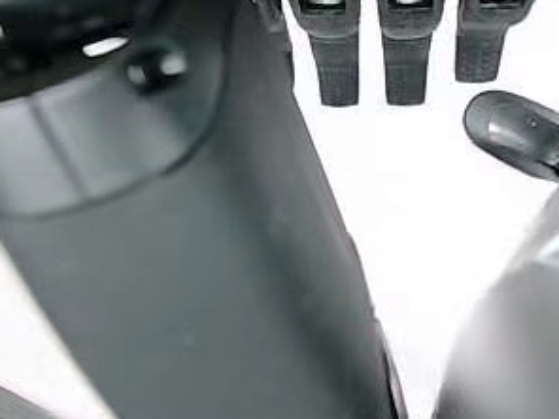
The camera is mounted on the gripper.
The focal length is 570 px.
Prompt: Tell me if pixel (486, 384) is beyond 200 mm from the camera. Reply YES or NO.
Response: NO

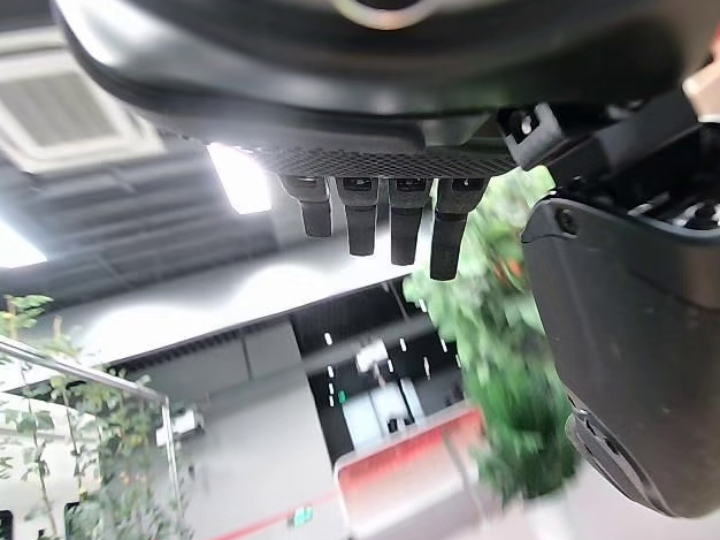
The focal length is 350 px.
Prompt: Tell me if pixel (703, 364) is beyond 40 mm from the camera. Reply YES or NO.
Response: YES

